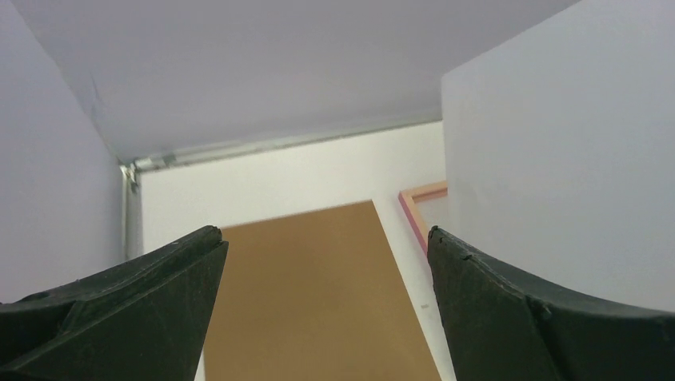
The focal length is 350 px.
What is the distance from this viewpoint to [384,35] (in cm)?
56.9

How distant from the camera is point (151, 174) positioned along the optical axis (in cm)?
60.9

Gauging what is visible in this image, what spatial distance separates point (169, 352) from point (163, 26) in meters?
0.47

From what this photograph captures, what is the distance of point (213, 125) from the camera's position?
0.62 m

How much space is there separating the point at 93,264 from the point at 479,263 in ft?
1.68

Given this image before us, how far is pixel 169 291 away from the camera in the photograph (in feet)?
0.33

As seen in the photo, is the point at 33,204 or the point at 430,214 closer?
the point at 33,204

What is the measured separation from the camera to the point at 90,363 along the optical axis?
69 mm

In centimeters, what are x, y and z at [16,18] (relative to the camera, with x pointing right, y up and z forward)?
(-36.1, 19.3, 38.6)

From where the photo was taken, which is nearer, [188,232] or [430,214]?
[188,232]

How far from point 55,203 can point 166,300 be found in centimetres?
40.0

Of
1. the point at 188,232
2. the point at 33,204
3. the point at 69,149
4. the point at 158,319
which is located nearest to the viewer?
the point at 158,319

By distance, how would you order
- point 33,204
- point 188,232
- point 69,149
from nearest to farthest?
point 33,204 → point 69,149 → point 188,232

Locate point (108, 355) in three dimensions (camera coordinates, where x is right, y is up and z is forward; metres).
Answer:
(-0.050, -0.036, 0.074)

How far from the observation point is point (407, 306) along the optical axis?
0.52 m

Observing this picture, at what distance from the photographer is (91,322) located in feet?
0.23

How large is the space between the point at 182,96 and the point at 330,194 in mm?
292

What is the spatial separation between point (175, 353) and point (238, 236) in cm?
46.8

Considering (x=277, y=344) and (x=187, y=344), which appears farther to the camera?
(x=277, y=344)

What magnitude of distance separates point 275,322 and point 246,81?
0.38 metres

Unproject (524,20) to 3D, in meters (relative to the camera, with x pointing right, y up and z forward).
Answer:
(0.341, 0.311, 0.630)

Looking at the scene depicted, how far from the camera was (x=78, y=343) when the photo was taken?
2.58 inches

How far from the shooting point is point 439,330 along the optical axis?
0.51m
